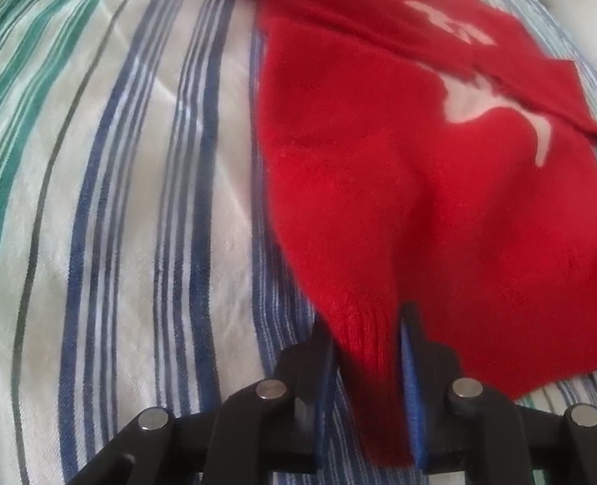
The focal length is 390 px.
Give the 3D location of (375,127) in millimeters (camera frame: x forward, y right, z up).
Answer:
(179, 36, 55)

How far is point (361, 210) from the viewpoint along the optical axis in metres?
0.142

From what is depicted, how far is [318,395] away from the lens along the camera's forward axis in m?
0.081

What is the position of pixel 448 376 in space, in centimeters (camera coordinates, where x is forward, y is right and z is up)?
(8.2, 3.3, -3.2)

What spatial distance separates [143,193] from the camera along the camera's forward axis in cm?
12.1

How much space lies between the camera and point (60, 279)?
0.097m

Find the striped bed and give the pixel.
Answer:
(24,175)

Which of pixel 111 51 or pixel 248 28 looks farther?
pixel 248 28

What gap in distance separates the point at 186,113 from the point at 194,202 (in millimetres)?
41

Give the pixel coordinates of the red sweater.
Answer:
(433,188)

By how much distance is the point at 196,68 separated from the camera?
0.157m

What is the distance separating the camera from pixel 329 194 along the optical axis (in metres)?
0.143

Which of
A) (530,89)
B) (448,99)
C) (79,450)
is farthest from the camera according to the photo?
(530,89)

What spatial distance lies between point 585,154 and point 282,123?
323mm

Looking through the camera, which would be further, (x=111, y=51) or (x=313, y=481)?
(x=111, y=51)

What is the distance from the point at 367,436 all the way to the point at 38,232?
0.380 ft

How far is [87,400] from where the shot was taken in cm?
8.7

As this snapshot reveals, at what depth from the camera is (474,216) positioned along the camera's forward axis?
0.170 metres

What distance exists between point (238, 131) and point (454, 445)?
13.1 centimetres
